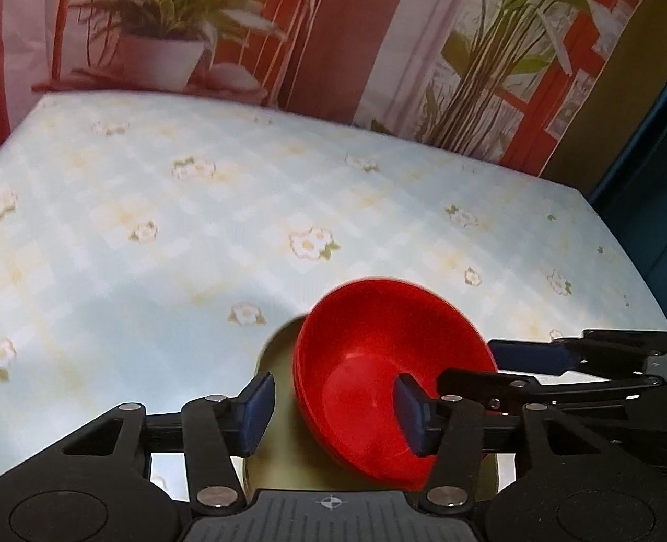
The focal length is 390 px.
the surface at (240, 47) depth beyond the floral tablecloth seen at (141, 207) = 173mm.
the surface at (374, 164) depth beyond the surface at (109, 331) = 225mm.
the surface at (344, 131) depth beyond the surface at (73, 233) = 229mm.
